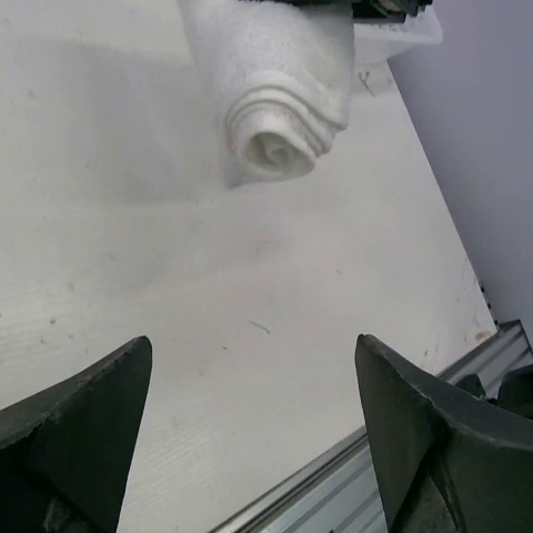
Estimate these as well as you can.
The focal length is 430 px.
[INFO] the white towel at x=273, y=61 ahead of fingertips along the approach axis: 6.2 inches
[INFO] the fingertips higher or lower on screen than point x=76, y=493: higher
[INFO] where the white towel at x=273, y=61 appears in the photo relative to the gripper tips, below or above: above
